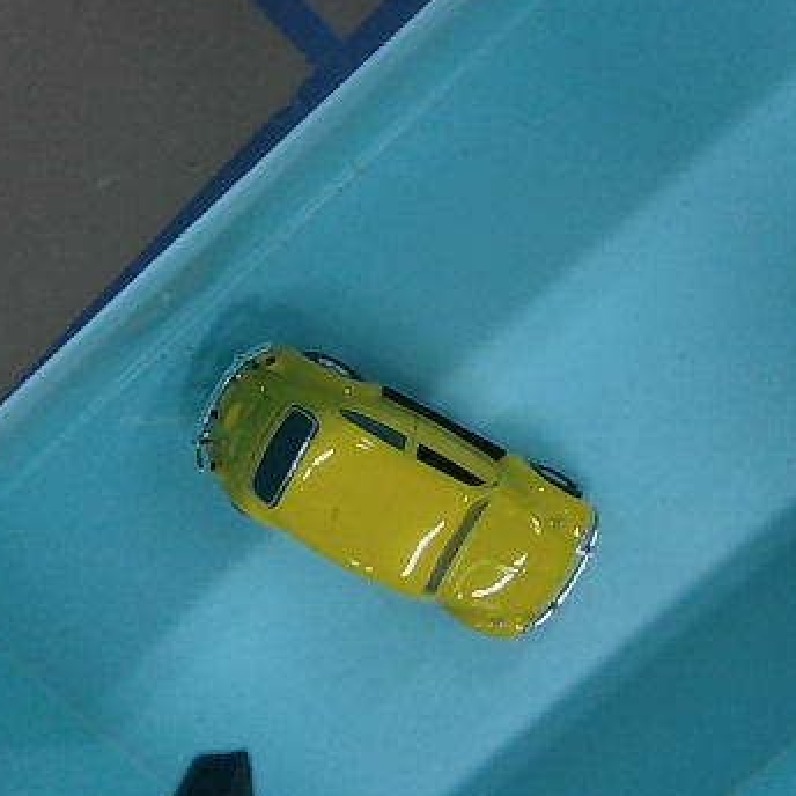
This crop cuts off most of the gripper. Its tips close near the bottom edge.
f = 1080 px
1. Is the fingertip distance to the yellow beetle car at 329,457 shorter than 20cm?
Yes
